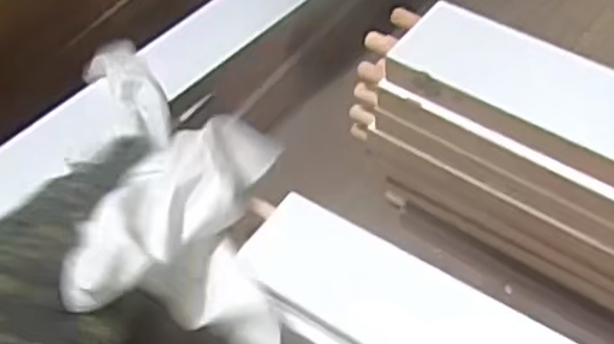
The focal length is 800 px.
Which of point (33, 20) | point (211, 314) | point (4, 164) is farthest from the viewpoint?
point (33, 20)

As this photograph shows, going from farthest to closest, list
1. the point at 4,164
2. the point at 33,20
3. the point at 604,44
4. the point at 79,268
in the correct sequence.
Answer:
the point at 604,44
the point at 33,20
the point at 4,164
the point at 79,268

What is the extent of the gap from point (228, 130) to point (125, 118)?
72 millimetres

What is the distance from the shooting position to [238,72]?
0.50 meters

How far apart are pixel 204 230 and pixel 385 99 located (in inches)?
4.09

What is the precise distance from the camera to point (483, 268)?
434mm

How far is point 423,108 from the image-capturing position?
0.35 m

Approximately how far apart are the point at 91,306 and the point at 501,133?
0.18 m

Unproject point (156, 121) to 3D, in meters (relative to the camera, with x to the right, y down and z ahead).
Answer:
(-0.079, -0.027, 0.421)

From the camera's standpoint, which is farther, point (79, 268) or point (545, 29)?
point (545, 29)

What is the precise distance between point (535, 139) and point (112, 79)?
218 mm

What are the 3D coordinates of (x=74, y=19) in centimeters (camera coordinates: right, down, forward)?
(-14.6, -9.6, 50.3)

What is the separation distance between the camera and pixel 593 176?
318mm

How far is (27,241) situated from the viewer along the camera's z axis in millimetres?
315

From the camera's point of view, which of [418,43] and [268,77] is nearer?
[418,43]

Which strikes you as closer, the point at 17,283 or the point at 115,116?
the point at 17,283

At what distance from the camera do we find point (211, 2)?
18.79 inches

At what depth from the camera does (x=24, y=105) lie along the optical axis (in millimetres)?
497

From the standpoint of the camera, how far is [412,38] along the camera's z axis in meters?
0.35

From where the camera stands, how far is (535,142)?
1.075 feet

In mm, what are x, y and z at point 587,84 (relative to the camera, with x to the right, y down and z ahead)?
(115, -36, 329)

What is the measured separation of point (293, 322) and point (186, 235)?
0.06 meters

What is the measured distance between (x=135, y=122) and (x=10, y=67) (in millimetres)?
110
